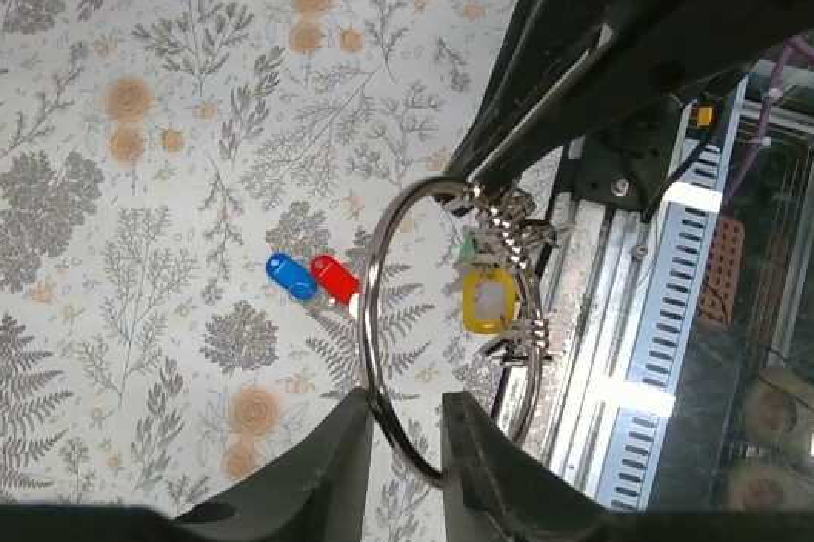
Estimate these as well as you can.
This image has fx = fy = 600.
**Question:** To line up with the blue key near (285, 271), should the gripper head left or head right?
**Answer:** left

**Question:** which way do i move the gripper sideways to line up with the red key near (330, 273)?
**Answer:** left

